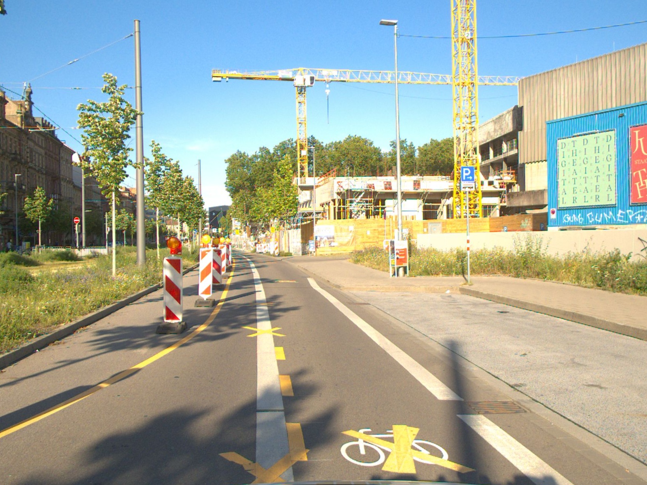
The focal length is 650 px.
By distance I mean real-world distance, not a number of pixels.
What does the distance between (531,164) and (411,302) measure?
58920 millimetres

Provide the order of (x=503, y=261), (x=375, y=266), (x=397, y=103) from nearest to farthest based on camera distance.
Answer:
(x=503, y=261) → (x=397, y=103) → (x=375, y=266)

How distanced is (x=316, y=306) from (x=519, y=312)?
454 cm

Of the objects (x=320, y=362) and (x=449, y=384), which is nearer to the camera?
(x=449, y=384)

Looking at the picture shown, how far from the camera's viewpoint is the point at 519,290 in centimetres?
1545

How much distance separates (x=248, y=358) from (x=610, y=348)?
4834 millimetres

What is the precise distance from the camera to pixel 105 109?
20838 mm

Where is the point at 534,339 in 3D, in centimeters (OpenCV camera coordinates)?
(310, 137, 958)

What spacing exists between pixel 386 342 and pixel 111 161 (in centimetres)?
1375

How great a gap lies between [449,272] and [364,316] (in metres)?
10.0

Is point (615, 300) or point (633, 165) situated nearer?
point (615, 300)

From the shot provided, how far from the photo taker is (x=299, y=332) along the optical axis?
1086cm

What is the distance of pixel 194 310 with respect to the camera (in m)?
14.0

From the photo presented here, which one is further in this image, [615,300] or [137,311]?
[137,311]

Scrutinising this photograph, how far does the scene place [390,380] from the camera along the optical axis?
722cm

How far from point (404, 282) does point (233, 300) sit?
19.6 feet

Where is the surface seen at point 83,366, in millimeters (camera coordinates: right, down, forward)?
(-2825, 1400, 7758)

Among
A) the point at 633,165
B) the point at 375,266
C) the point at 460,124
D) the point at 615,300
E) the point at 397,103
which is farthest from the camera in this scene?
the point at 460,124

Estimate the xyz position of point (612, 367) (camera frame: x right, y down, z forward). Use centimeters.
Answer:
(335, 139, 753)

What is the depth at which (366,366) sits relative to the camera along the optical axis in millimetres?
7978

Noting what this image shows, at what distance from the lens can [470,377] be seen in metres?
7.38

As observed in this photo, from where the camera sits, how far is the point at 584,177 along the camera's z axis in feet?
132

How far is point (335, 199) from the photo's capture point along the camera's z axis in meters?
71.1
